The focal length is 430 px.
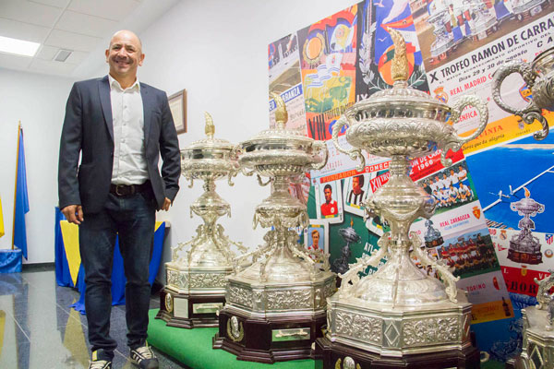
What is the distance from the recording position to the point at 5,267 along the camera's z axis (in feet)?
17.3

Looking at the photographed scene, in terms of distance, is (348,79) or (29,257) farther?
(29,257)

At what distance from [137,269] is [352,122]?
1.07 meters

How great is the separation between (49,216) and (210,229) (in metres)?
4.57

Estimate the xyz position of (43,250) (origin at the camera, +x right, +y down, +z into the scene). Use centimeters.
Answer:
(-315, 89, 583)

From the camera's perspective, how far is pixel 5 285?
4352mm

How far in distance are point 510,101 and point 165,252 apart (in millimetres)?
3094

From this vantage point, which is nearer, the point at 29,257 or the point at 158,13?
the point at 158,13

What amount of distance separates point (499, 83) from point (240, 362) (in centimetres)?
124

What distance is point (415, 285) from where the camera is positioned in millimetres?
1215

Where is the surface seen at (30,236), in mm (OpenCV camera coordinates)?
(-3285, 694, 5738)

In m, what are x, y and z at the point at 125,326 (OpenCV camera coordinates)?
(-0.95, 0.88, 2.69)

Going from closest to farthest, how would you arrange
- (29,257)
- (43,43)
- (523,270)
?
1. (523,270)
2. (43,43)
3. (29,257)

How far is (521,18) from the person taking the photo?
4.69ft

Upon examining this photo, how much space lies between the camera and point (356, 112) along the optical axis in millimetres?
1280

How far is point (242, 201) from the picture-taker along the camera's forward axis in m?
2.88

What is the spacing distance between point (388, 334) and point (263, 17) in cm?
212

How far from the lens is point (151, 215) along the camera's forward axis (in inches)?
70.2

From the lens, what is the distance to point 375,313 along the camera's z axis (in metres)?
1.16

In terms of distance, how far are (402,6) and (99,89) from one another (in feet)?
4.23

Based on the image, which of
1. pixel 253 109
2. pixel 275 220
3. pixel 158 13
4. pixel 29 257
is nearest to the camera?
pixel 275 220

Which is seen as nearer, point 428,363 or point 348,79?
point 428,363

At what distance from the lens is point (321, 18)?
7.30ft
